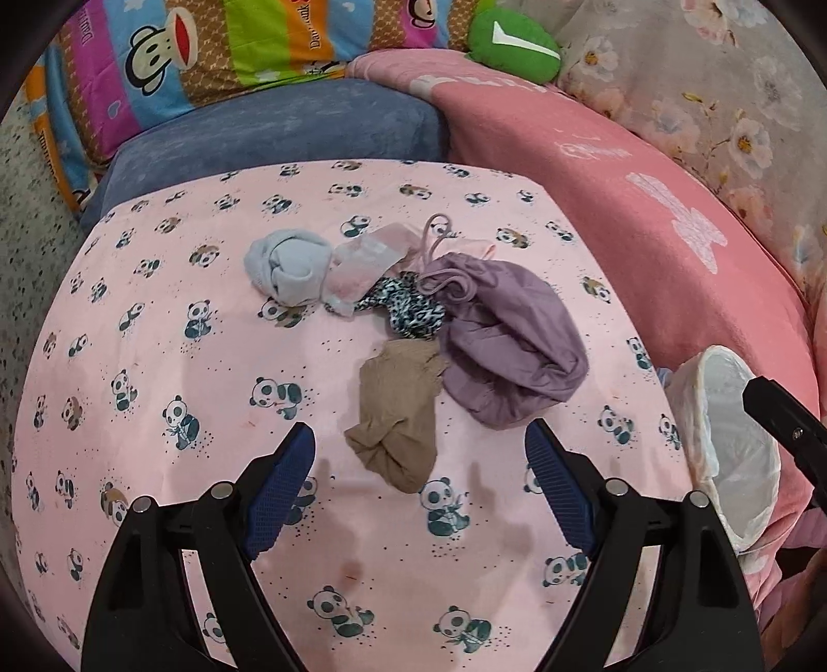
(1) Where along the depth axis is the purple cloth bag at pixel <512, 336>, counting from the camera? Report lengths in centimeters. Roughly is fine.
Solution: Approximately 19 centimeters
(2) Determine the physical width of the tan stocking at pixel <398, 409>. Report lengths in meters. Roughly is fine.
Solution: Approximately 0.04 meters
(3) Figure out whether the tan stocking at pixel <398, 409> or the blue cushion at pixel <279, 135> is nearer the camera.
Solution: The tan stocking
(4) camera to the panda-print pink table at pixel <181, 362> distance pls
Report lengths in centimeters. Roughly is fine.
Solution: Approximately 18 centimeters
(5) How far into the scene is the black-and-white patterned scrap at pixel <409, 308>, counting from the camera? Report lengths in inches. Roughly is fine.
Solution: Approximately 8 inches
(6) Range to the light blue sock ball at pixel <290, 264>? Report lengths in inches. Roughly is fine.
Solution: Approximately 7 inches
